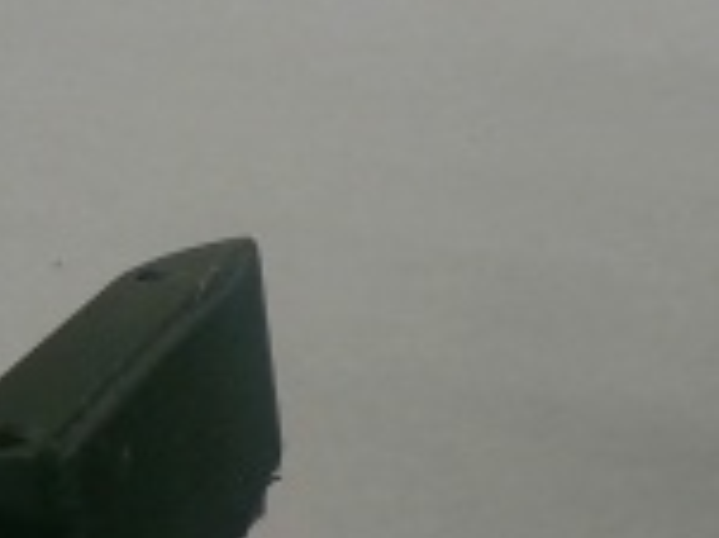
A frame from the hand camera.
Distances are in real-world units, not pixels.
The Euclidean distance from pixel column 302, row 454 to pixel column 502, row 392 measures 3.0 cm.
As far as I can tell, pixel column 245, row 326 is 9.5 cm from the camera.
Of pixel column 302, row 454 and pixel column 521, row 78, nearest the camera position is pixel column 302, row 454.
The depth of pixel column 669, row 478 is 13.0 cm.
